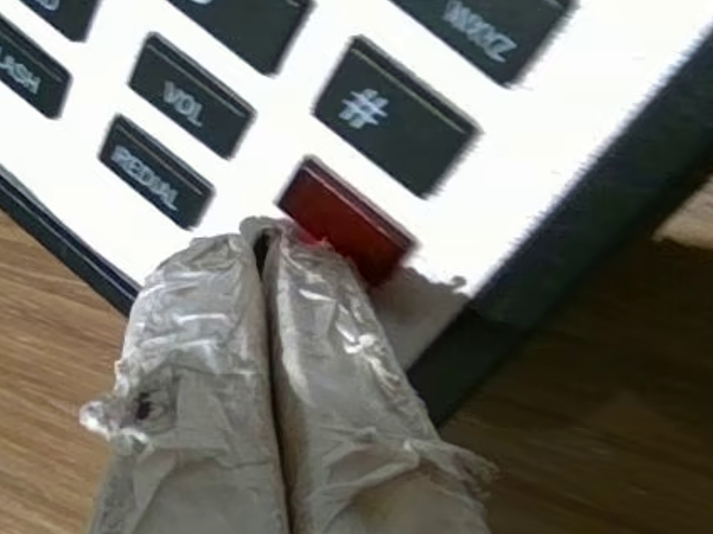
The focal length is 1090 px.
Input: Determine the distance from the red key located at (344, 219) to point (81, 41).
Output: 3.4 cm.
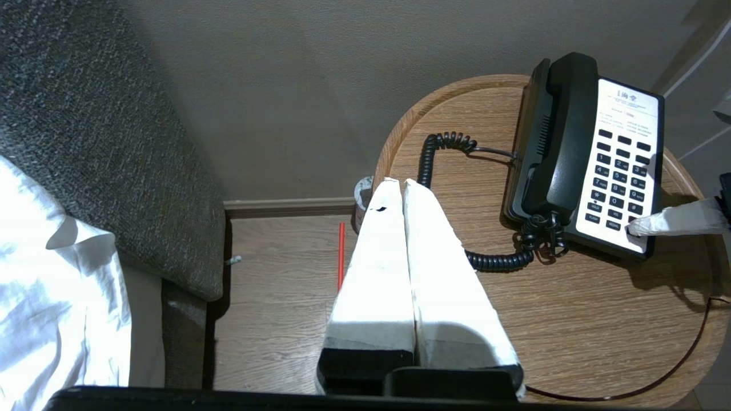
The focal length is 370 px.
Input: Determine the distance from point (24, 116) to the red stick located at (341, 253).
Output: 79.0 cm.
